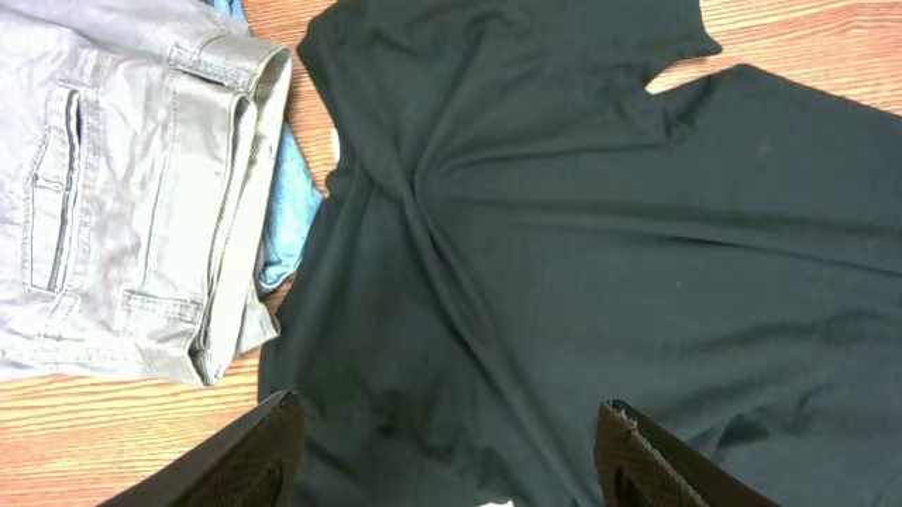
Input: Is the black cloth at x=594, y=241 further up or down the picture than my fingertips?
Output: up
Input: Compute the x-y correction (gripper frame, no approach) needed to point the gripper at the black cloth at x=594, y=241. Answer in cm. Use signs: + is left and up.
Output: -11.2, -7.8
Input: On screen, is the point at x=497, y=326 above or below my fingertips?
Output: above
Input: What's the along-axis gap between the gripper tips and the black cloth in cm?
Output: 26.0
